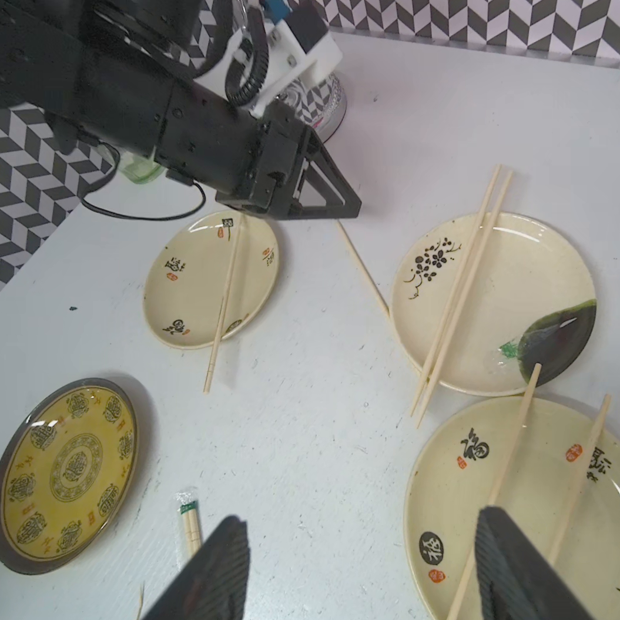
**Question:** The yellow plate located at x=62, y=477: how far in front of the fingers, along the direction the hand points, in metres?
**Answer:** 0.195m

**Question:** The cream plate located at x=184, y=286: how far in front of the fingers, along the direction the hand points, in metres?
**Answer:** 0.322m

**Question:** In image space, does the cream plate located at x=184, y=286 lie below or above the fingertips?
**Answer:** above

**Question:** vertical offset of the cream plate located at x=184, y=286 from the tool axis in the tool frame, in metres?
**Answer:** down: 0.082m

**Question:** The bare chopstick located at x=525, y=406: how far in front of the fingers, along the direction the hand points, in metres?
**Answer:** 0.156m

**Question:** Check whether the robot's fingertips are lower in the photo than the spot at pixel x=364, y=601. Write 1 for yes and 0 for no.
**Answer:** 0

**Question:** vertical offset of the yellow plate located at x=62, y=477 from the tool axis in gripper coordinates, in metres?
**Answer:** down: 0.206m

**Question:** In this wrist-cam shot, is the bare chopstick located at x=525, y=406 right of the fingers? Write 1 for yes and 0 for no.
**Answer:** 1

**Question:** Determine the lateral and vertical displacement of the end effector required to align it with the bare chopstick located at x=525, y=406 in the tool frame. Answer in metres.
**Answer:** right: 0.131m, then down: 0.092m

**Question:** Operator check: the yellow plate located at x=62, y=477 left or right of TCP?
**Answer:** left

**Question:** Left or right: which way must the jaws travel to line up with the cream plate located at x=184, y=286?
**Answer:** left

